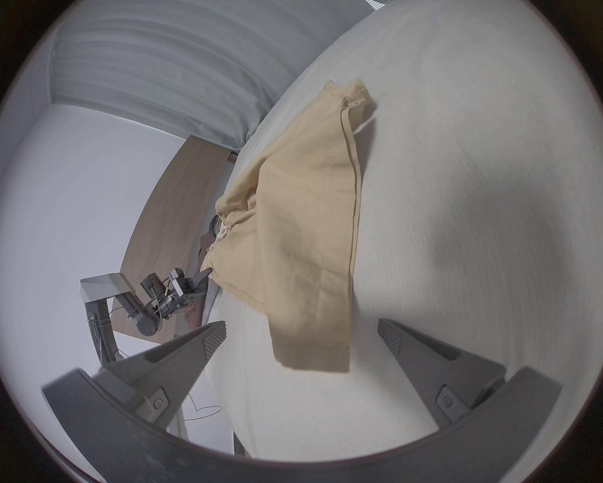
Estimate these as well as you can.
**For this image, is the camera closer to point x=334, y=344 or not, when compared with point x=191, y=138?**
Yes.

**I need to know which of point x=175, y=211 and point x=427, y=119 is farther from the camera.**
Point x=175, y=211.

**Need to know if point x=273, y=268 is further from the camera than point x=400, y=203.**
Yes.

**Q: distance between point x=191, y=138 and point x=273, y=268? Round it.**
156 cm.

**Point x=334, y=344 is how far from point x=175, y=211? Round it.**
119 cm.

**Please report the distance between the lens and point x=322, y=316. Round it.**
11 cm.

